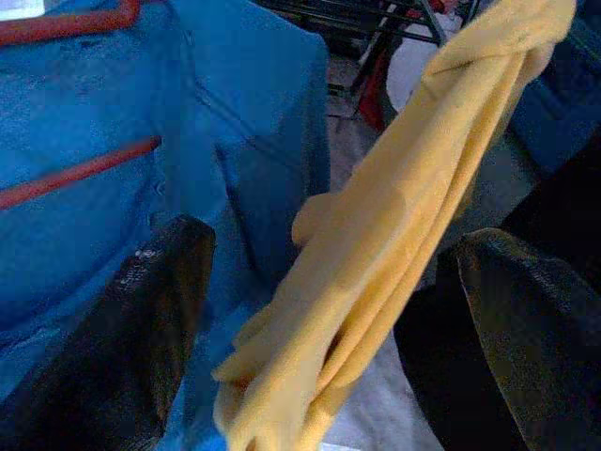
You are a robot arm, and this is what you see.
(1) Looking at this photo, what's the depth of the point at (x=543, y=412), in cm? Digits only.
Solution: 6.9
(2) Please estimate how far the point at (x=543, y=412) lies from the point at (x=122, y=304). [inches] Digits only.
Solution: 3.0
